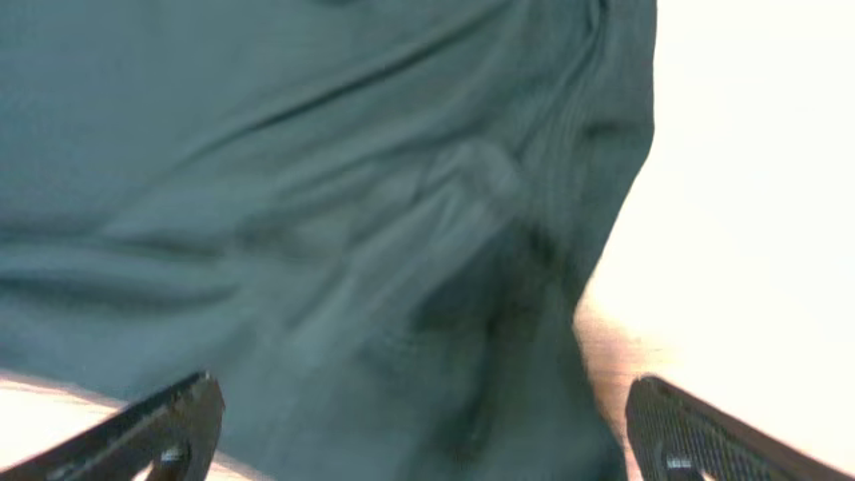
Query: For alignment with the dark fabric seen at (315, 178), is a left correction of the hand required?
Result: Yes
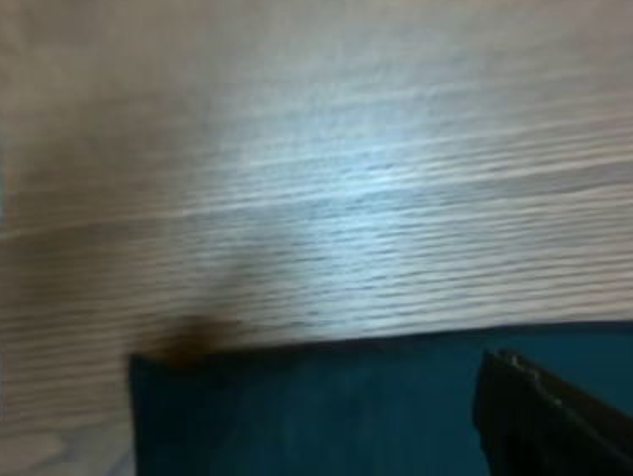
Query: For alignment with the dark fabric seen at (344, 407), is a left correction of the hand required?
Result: No
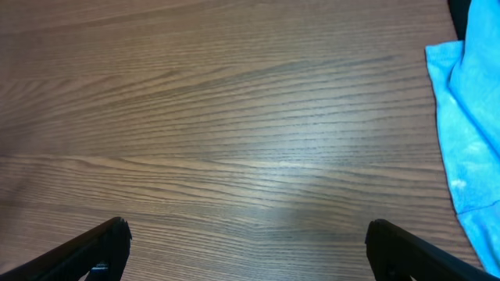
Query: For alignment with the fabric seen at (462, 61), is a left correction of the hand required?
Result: No
